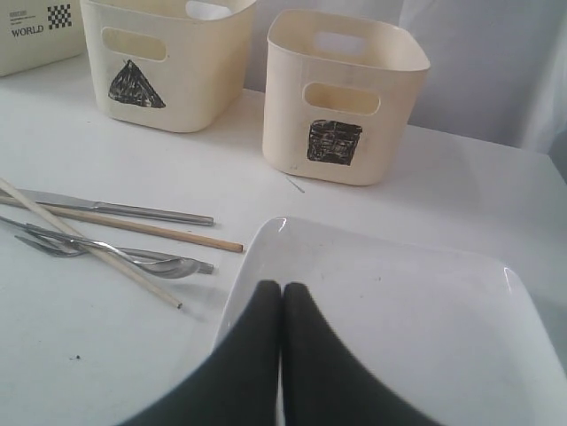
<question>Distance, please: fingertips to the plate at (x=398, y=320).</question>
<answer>approx. 260 mm</answer>
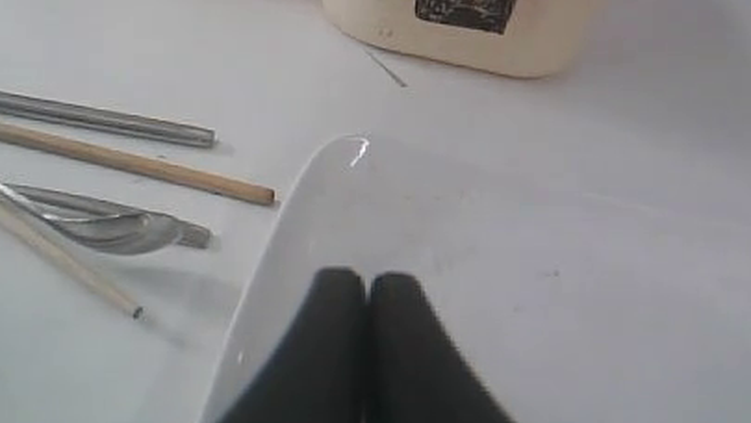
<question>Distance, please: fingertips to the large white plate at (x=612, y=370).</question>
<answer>approx. 261 mm</answer>
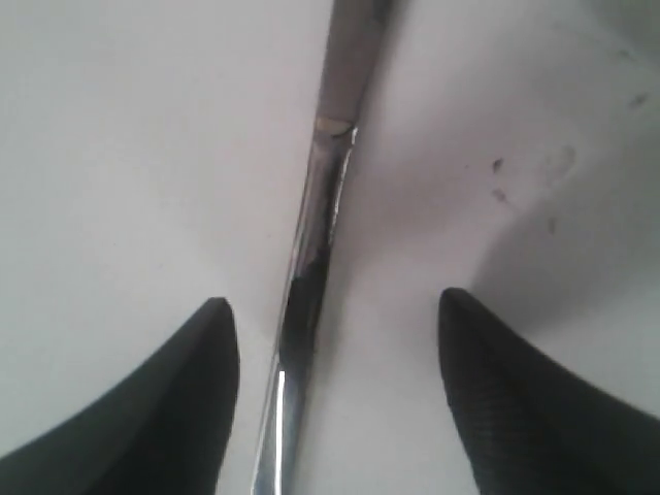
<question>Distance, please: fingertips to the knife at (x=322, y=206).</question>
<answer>approx. 45 mm</answer>
